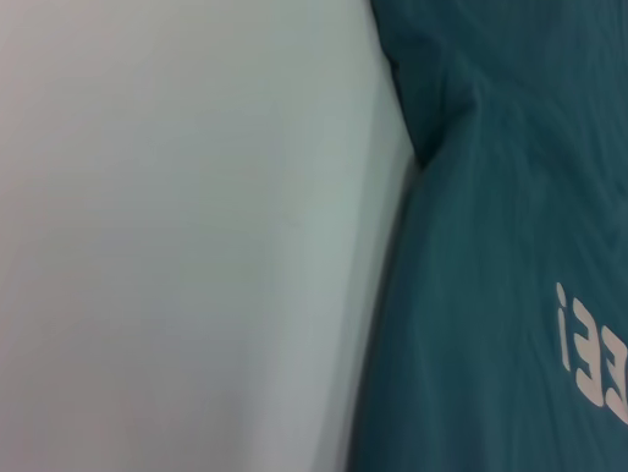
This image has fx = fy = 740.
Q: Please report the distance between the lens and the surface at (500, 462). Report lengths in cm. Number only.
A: 28
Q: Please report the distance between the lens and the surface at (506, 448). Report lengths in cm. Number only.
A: 29
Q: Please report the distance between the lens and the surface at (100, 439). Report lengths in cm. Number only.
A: 16
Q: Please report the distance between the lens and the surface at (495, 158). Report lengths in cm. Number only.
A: 34
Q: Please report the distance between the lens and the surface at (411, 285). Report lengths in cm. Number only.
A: 26
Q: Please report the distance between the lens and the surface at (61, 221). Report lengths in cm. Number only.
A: 17
